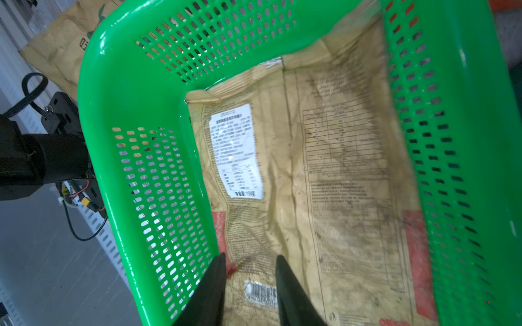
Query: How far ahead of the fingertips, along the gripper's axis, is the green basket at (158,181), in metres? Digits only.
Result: 0.097
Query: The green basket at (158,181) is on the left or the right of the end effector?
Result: left
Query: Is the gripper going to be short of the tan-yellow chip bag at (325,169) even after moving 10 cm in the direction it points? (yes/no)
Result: No
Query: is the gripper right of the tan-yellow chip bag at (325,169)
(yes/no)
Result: No
